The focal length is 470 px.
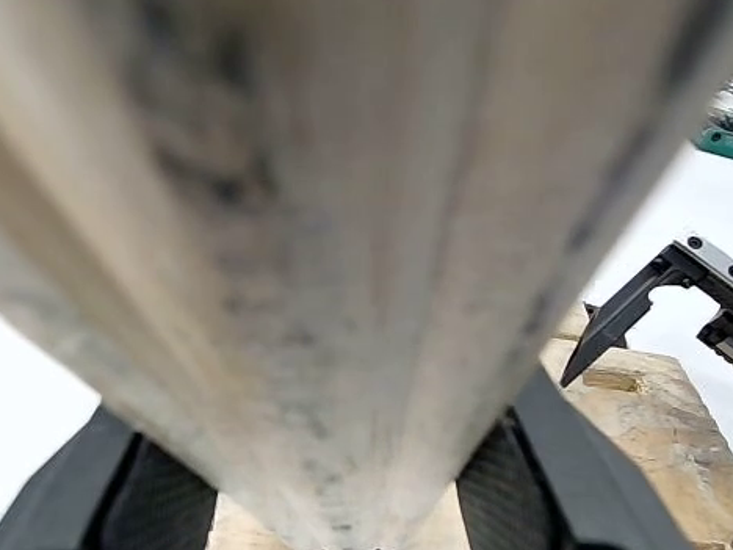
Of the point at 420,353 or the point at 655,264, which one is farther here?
the point at 655,264

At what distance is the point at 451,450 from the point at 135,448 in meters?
0.04

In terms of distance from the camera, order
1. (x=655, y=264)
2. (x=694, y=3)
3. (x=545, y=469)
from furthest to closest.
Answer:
(x=655, y=264)
(x=545, y=469)
(x=694, y=3)

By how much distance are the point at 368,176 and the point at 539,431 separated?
43mm

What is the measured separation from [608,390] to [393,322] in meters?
0.23

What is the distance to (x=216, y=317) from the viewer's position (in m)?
0.05

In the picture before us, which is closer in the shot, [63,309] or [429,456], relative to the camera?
[63,309]

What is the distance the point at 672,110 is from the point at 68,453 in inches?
2.92

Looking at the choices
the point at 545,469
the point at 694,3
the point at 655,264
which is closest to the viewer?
the point at 694,3

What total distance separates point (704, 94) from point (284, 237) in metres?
0.03

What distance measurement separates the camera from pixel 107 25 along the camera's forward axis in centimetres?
3.1

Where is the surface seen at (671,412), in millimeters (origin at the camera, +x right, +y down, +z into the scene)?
(149, 68, 226)

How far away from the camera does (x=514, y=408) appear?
0.06 metres

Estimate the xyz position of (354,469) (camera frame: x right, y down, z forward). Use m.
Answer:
(-0.002, 0.028, 0.065)

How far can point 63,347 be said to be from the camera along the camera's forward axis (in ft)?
0.16

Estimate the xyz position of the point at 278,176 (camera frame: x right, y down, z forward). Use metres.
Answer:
(-0.006, -0.007, 0.036)

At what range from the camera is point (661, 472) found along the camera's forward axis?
0.20 m

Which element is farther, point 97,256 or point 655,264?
point 655,264

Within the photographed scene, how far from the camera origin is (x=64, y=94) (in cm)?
3.4

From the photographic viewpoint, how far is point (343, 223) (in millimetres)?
38

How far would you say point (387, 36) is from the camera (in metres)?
0.03

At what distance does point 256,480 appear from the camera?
0.226ft
